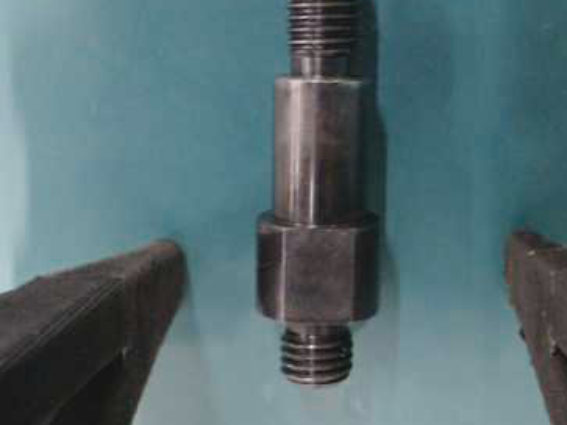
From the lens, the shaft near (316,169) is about 0.145 meters away.
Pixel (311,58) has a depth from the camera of 0.144 meters.
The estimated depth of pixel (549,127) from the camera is 0.155 meters.
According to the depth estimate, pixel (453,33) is 0.152 meters from the camera.
